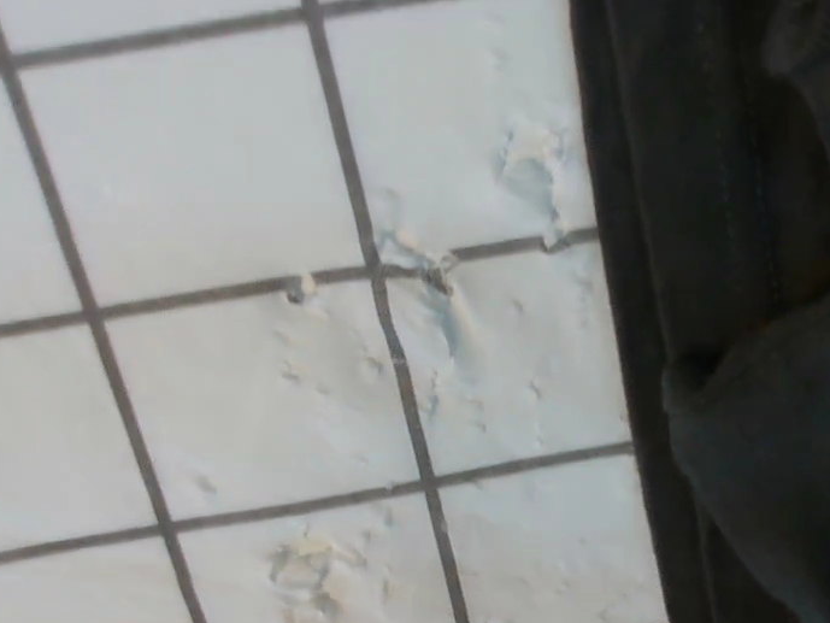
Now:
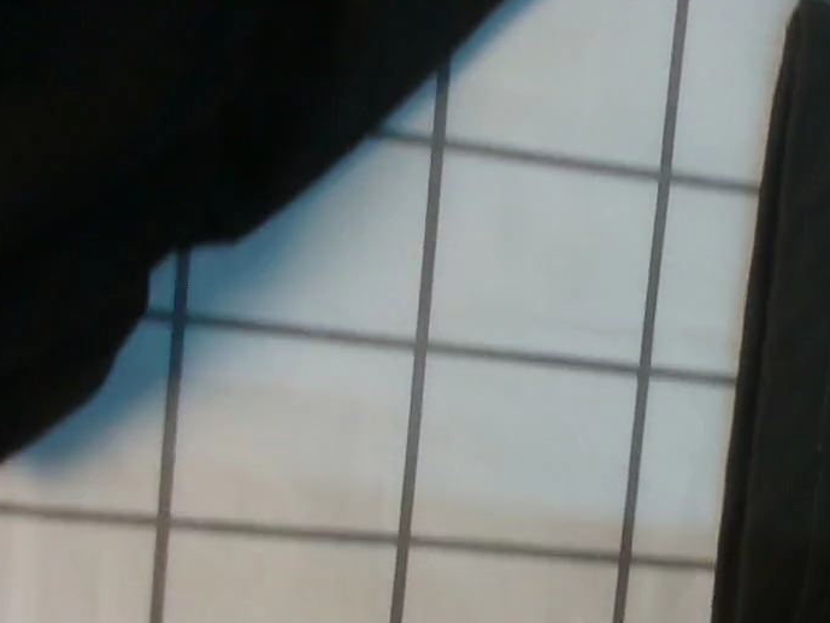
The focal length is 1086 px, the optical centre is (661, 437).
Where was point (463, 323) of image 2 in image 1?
out of view
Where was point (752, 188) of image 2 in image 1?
out of view
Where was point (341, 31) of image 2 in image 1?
out of view
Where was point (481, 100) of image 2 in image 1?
out of view
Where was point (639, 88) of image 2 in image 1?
out of view
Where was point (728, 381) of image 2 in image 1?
out of view
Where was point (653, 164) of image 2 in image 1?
out of view
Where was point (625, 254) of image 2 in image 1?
out of view
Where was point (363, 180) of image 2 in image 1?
out of view
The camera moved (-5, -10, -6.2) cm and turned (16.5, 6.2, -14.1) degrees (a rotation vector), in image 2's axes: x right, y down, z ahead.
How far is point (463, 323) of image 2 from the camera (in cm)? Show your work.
In image 1: out of view, so can't triangulate
Estimated depth ≈ 22.4 cm
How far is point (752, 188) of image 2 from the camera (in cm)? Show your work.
In image 1: out of view, so can't triangulate
Estimated depth ≈ 23.0 cm
